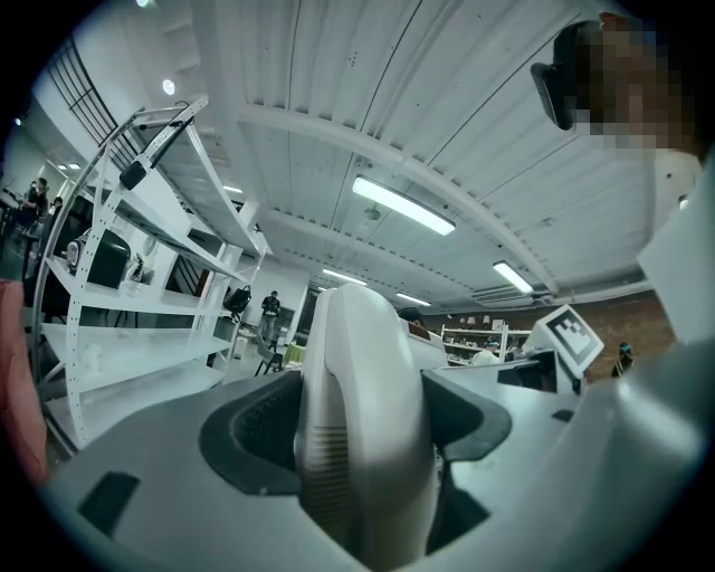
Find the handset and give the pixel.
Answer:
(363, 348)

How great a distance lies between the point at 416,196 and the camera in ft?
6.217

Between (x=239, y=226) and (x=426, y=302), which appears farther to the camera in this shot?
(x=426, y=302)

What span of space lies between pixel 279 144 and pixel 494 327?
5231 mm

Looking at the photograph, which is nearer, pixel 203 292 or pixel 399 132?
pixel 399 132

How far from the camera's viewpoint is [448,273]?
11.798 feet

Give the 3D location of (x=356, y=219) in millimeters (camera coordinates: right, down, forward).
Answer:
(-52, -1128, 2710)

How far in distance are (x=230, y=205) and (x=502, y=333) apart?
16.099ft

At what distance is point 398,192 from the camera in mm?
1525

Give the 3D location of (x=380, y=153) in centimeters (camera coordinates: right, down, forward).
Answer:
(18.6, -121.9, 129.9)

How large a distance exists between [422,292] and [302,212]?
13.317 ft

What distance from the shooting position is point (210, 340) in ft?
5.376

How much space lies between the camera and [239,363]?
8.737 ft

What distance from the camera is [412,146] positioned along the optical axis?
1297mm

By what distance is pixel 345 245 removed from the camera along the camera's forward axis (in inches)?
128.33

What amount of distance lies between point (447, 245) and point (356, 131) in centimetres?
221.8

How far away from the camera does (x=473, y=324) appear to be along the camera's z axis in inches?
156.30

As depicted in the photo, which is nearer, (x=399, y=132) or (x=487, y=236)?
(x=399, y=132)
